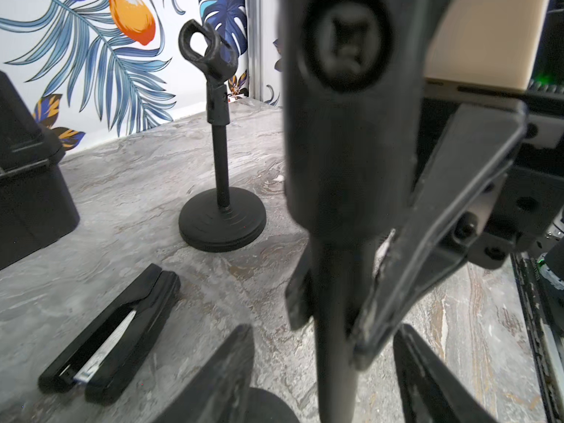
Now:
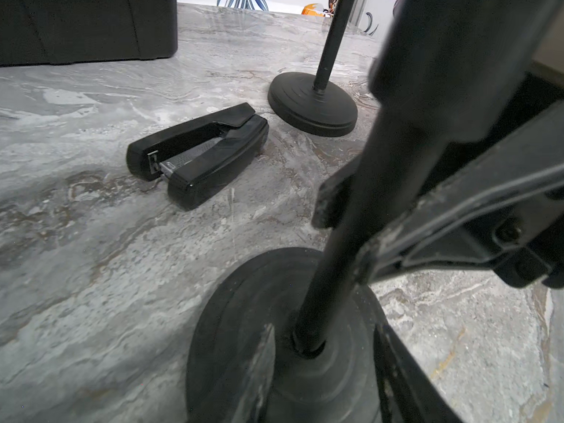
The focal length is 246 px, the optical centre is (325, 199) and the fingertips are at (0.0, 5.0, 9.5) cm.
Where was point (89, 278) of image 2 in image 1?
out of view
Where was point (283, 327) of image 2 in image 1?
out of view
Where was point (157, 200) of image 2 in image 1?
[80, 407]
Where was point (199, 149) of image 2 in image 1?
[112, 338]
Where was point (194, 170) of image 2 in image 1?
[108, 370]
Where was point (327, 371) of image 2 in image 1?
out of view
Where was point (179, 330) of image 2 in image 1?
out of view
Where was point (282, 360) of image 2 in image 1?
out of view
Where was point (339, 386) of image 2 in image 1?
out of view
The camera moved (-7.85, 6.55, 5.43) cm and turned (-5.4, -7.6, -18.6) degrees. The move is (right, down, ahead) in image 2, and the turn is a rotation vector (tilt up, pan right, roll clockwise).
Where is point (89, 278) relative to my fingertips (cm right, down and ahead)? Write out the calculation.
In image 1: out of view, so can't triangulate
Estimated depth ≈ 12.8 cm
Right of the camera ≈ -12.3 cm
Down from the camera ≈ 3.9 cm
Offset = (right, down, depth) − fingertips = (-12.3, 3.9, 12.8) − (0.0, 5.0, 9.5) = (-12.3, -1.1, 3.3) cm
Would the fingertips close on that exact spot? no
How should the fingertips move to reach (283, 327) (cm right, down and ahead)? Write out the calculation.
In image 1: out of view, so can't triangulate
Estimated depth ≈ 12.8 cm
Right of the camera ≈ -2.2 cm
Down from the camera ≈ 6.3 cm
Offset = (right, down, depth) − fingertips = (-2.2, 6.3, 12.8) − (0.0, 5.0, 9.5) = (-2.2, 1.3, 3.3) cm
Would the fingertips close on that exact spot? no
